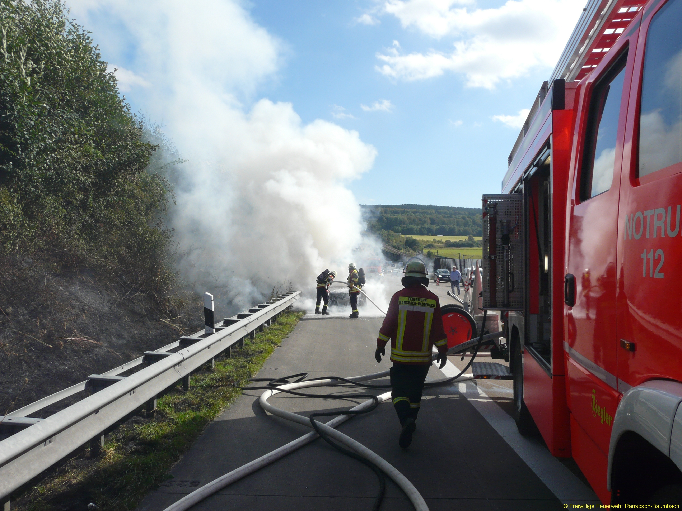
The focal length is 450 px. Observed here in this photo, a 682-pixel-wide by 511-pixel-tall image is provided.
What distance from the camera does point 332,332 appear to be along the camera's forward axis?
11.6 m

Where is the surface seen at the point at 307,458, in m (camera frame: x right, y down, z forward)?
(-0.30, 1.83, 4.08)

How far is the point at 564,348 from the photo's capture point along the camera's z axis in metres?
3.05

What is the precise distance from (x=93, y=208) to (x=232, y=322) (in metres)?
7.61

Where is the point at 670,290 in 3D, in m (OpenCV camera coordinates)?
(1.18, 0.12, 1.62)

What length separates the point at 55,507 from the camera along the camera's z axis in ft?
10.0

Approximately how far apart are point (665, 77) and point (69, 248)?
1216 cm

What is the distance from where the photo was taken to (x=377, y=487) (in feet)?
11.7

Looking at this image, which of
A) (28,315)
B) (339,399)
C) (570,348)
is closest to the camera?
(570,348)

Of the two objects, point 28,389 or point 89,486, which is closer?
point 89,486

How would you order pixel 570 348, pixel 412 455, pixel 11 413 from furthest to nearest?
pixel 412 455, pixel 11 413, pixel 570 348

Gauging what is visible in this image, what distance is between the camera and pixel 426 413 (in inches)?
214

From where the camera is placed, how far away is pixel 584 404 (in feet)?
8.61

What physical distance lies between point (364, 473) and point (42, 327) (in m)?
6.75

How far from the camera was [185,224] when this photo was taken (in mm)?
22203

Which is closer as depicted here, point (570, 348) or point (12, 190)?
point (570, 348)

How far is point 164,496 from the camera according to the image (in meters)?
3.33

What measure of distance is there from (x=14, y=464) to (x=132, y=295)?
9218mm

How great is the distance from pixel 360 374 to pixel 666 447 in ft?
18.7

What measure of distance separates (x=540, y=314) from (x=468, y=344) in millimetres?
1945

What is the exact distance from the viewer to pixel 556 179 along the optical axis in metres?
3.33

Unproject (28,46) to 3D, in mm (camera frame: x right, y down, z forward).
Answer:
(-7371, -4948, 10742)

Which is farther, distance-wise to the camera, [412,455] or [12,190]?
[12,190]
